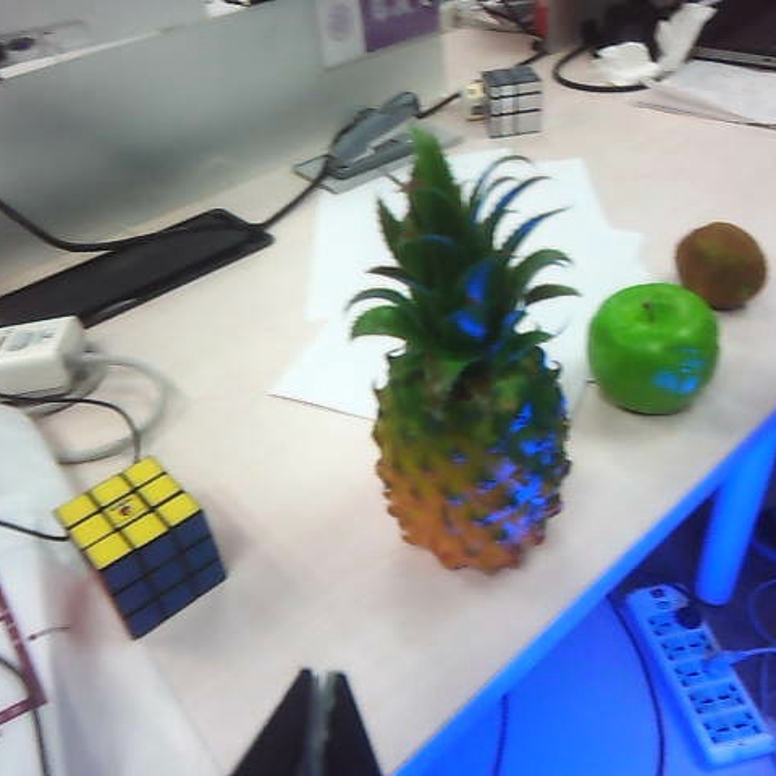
Operator: The camera defines the axes x right, y up, z backward. What's the position of the small brown kiwi relative to it in centimeters?
Robot: (23.5, 8.8, -53.0)
Operator: Tell me the x, y and z of the glossy green apple as seen from the camera, in centimeters, with x right, y up, z backward.
Robot: (15.4, 2.6, -43.6)
Operator: position of the tall orange-yellow pineapple wrt camera, x right, y up, z backward, units centimeters?
Robot: (3.6, -2.0, -33.0)
